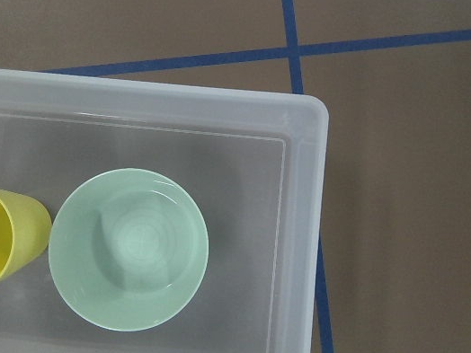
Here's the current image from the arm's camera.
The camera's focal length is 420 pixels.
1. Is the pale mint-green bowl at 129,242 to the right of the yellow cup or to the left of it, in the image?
right
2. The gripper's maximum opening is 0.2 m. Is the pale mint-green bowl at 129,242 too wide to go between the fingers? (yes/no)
no
